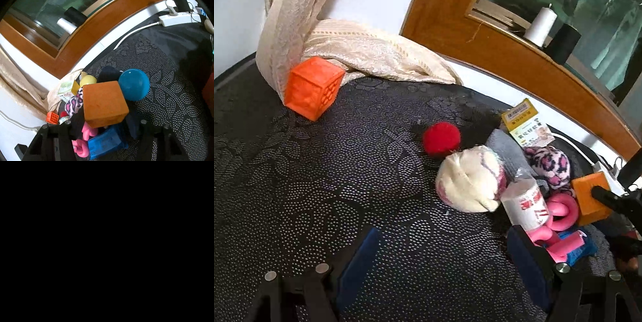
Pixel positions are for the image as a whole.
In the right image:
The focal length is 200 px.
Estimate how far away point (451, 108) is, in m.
0.314
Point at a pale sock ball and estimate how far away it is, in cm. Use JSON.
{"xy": [468, 181], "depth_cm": 17.1}
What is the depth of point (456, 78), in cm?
41.3
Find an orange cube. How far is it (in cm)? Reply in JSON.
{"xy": [312, 91], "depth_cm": 17.0}
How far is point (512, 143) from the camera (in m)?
0.227
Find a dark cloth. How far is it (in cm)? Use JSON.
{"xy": [278, 188], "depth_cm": 13.1}
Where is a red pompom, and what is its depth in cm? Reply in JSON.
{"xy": [441, 139], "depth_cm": 20.7}
